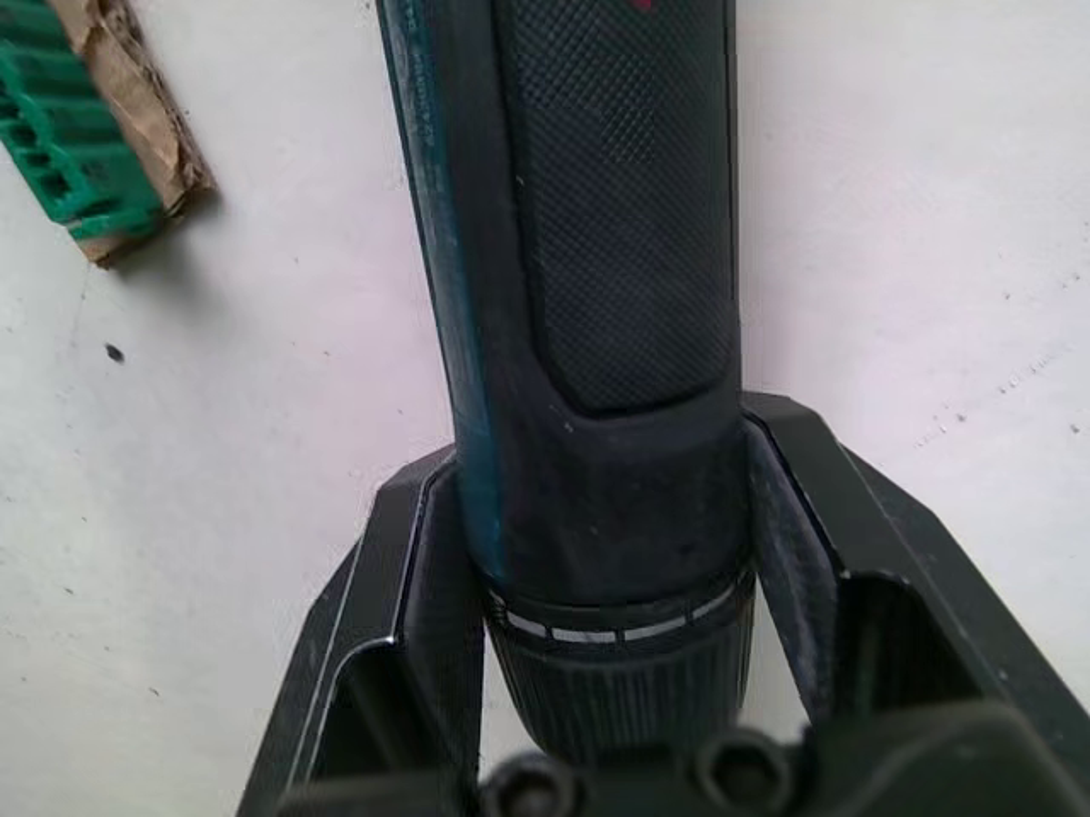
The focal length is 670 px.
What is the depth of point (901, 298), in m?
0.097
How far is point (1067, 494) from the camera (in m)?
0.104
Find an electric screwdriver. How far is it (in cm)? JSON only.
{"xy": [569, 123], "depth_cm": 6.3}
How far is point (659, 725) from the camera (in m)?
0.087
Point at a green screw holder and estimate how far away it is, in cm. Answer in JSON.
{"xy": [62, 137], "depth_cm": 8.9}
